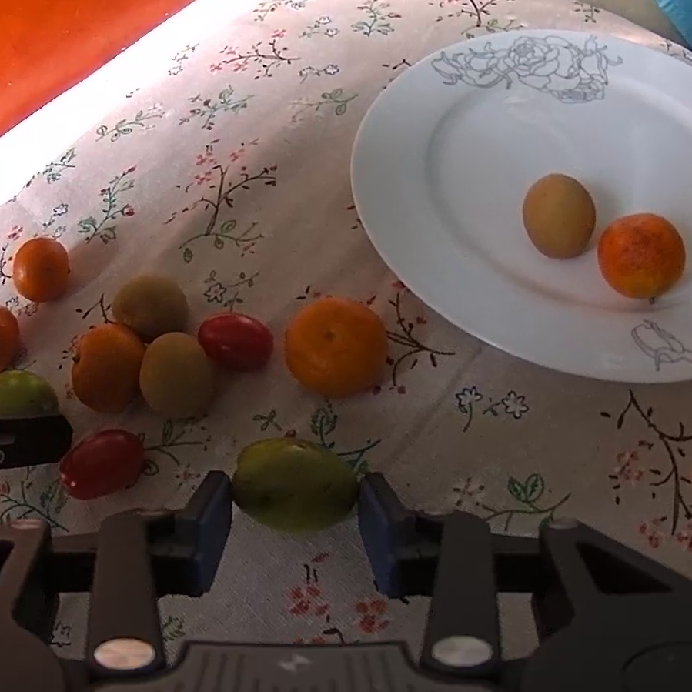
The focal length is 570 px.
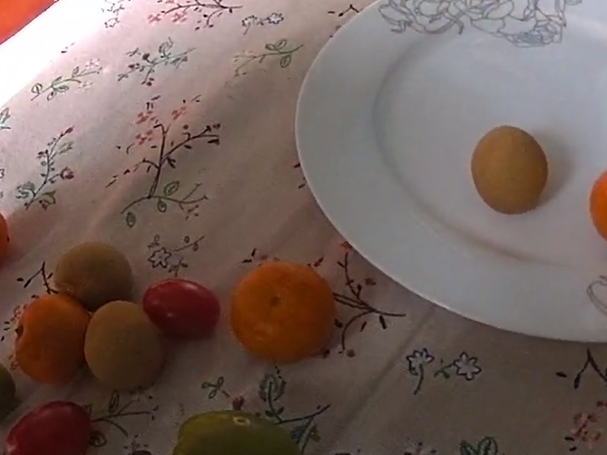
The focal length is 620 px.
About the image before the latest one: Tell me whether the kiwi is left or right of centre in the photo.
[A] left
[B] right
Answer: A
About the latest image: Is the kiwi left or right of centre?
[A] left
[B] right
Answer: A
